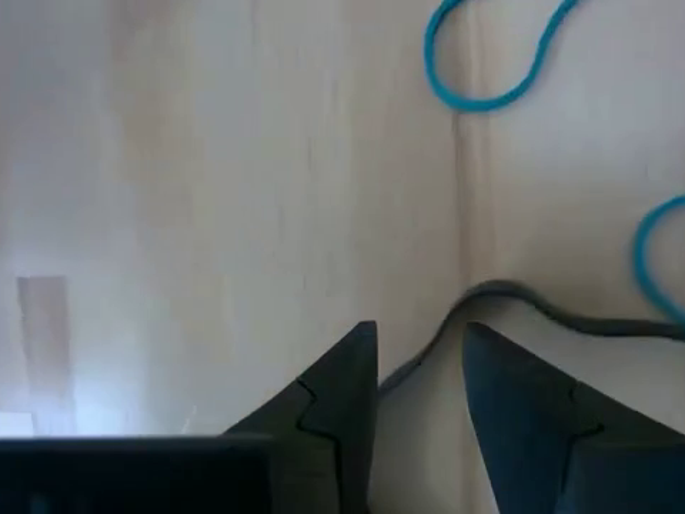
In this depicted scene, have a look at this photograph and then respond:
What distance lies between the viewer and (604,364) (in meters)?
0.11

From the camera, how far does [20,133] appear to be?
6.77 inches

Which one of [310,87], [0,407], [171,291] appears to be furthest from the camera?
[0,407]

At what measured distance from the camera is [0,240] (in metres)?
0.18

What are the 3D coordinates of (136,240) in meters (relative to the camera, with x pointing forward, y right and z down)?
(0.159, -0.068, -0.005)

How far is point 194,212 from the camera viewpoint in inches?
5.91

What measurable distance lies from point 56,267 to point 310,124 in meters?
0.11

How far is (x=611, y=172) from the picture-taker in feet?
0.36

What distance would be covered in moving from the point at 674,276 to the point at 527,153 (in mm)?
47

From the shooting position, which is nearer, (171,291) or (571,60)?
(571,60)

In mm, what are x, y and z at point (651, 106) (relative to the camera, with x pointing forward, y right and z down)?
(104, 74, -36)

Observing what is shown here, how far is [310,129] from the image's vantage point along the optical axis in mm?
134

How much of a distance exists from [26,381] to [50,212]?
0.217 feet

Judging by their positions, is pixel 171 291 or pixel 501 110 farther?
pixel 171 291

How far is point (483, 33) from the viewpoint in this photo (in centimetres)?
11.6

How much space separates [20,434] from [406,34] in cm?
20.0

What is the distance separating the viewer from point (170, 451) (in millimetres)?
35

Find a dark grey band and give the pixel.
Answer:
(547,310)
